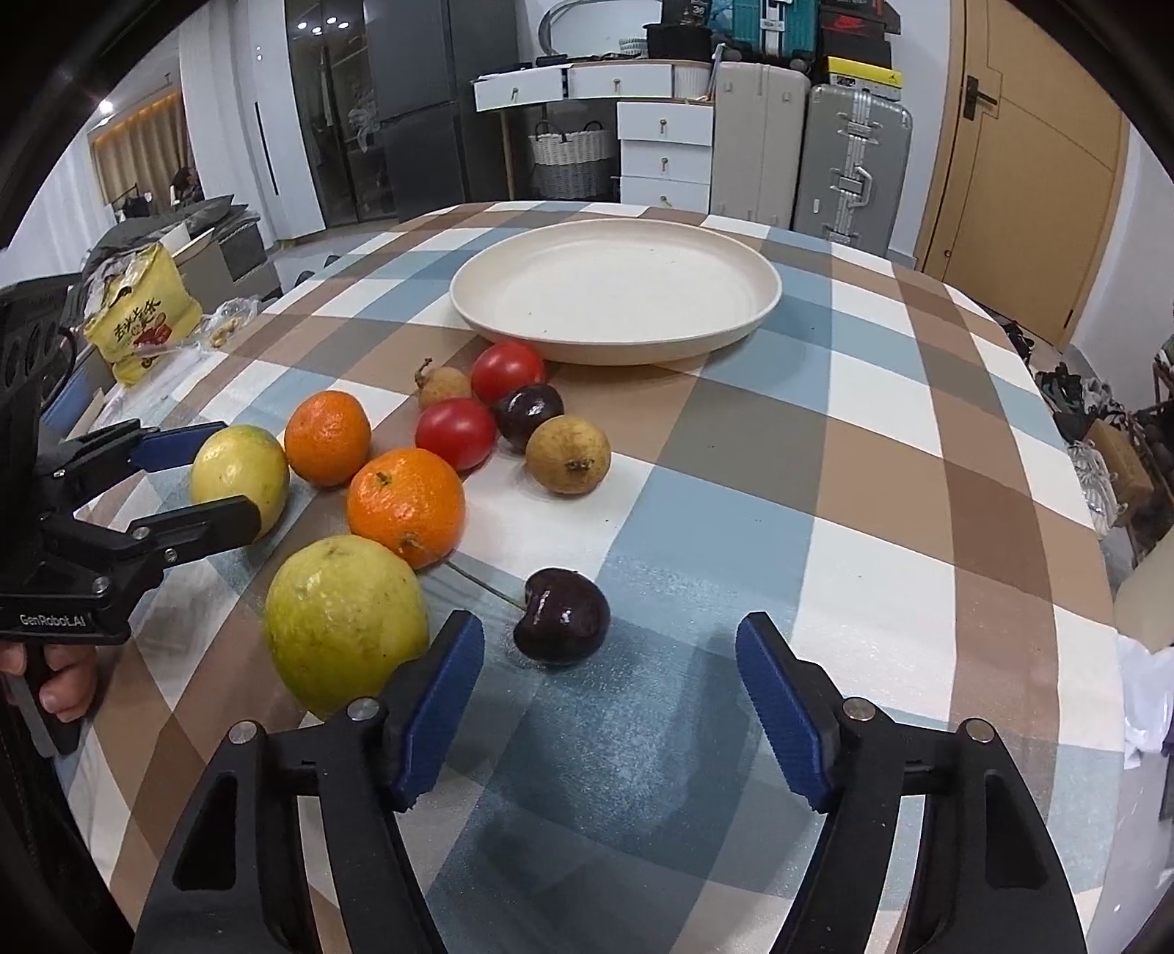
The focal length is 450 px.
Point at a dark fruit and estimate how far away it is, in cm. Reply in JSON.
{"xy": [564, 624], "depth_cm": 11.5}
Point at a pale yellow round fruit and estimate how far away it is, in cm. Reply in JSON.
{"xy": [344, 604], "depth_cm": 9.2}
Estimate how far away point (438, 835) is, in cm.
9.5
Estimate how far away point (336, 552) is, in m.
0.10
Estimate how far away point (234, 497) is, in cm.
12.4
